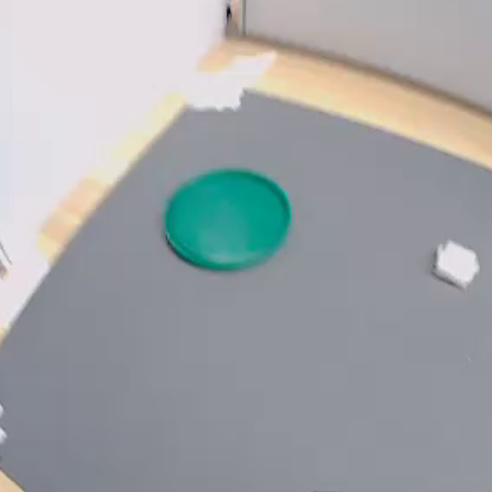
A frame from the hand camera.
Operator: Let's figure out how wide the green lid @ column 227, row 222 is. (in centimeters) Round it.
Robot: Around 8 centimeters
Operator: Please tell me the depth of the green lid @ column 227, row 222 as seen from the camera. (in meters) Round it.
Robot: Around 0.34 meters
